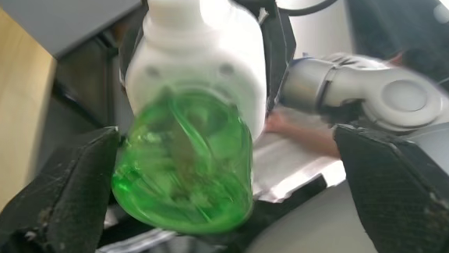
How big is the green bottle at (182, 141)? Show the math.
Actual size ≈ 4.2 cm
Edge pixels: (182, 93), (182, 232)
Size in pixels = 232 - 93 = 139 px
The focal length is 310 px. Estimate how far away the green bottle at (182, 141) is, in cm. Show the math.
Distance from the camera = focal length * actual size / size in pixels = 310 * 4.2 / 139 = 9.4 cm
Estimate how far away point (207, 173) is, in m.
0.085
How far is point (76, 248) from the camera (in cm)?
6.8
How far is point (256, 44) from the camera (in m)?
0.110
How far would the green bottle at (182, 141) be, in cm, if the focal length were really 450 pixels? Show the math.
Distance from the camera = focal length * actual size / size in pixels = 450 * 4.2 / 139 = 13.6 cm
